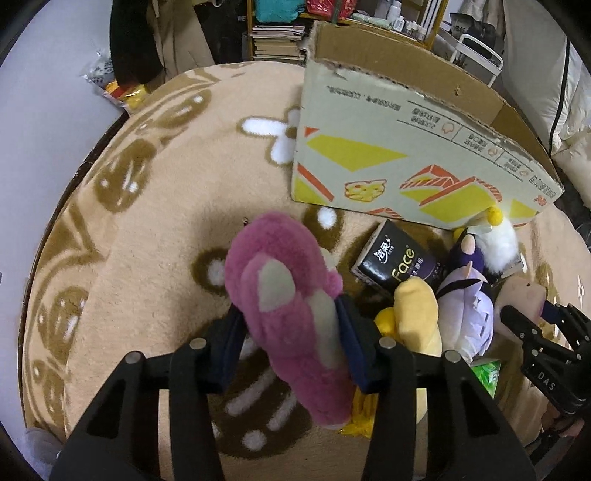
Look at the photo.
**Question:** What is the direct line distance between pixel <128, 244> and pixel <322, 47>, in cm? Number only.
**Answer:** 20.0

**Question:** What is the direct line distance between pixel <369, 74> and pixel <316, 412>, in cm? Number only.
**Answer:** 15.8

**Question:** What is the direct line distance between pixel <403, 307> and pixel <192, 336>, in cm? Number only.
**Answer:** 13.3

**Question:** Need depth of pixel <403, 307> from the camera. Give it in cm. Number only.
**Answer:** 10.5

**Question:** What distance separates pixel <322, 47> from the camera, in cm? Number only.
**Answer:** 7.2

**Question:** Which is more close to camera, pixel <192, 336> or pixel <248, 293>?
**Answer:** pixel <248, 293>

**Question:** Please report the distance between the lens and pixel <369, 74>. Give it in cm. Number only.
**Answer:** 7.6

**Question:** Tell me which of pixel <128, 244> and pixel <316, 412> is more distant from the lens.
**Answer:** pixel <128, 244>

